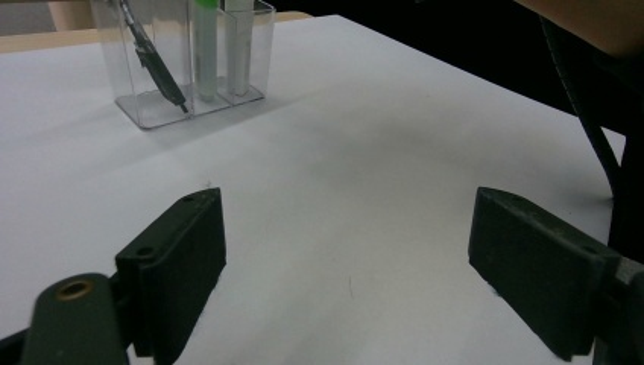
Compare point (82, 241) with point (459, 269): which one is closer to the camera?

The nearer one is point (82, 241).

Please determine whether point (76, 184) is closer to the camera than point (129, 114).

yes

Which is at a greater distance from the camera, point (331, 219) or point (464, 195)?

That would be point (464, 195).

